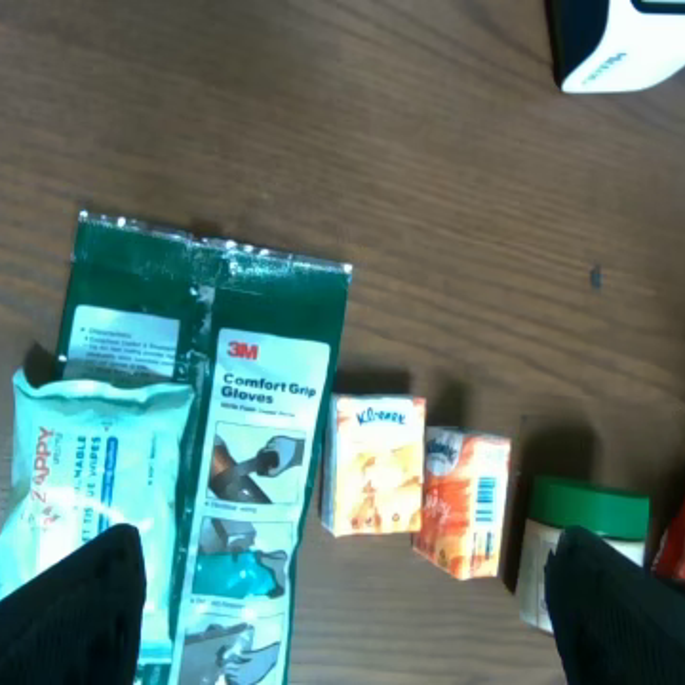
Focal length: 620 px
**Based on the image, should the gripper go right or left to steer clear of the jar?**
left

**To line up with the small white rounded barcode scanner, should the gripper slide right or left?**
right

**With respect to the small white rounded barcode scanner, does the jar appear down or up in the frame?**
down

